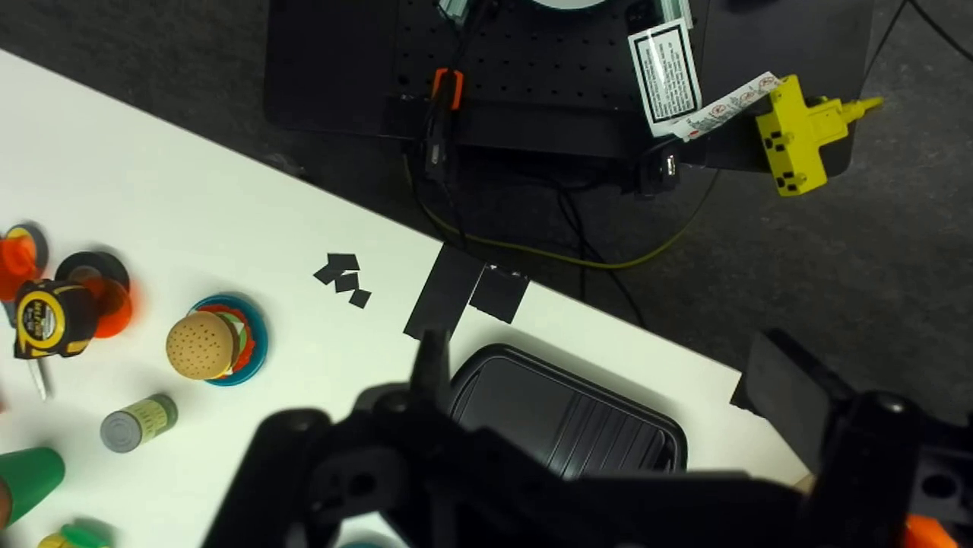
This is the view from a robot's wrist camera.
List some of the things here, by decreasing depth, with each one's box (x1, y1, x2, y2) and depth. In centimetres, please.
1. black tape piece: [335, 272, 360, 293]; 60.4 cm
2. black tape piece: [326, 253, 360, 271]; 60.3 cm
3. blue plate: [190, 294, 268, 387]; 60.2 cm
4. black tape piece: [55, 251, 130, 292]; 60.1 cm
5. black tape piece: [404, 245, 485, 340]; 59.7 cm
6. black tape piece: [469, 265, 529, 323]; 59.5 cm
7. black plastic tray: [450, 345, 687, 480]; 58.6 cm
8. green cup: [0, 448, 65, 529]; 58.6 cm
9. small tin can: [100, 393, 178, 453]; 56.3 cm
10. yellow black tape measure: [14, 280, 99, 359]; 55.4 cm
11. yellow power adapter: [756, 75, 883, 196]; 50.7 cm
12. white label card: [629, 18, 701, 136]; 49.4 cm

